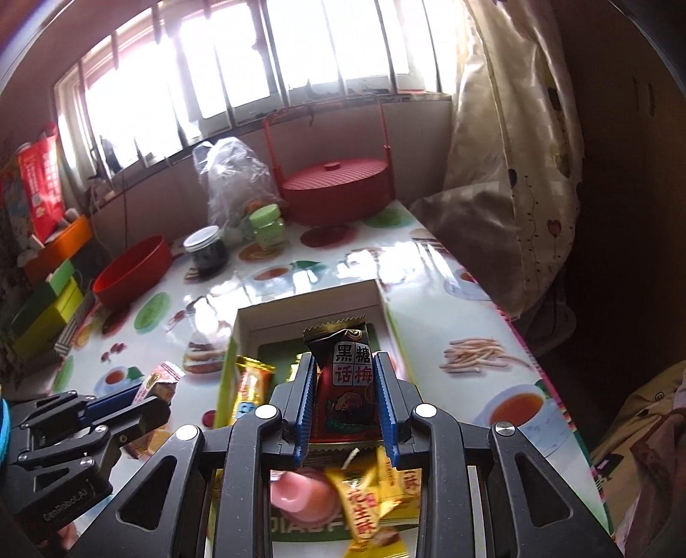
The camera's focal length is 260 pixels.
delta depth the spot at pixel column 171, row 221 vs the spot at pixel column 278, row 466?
533 millimetres.
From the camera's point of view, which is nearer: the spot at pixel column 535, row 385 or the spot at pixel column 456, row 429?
The spot at pixel column 456, row 429.
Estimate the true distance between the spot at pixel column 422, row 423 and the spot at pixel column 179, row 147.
751 millimetres.
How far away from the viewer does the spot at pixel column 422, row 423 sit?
72 millimetres.
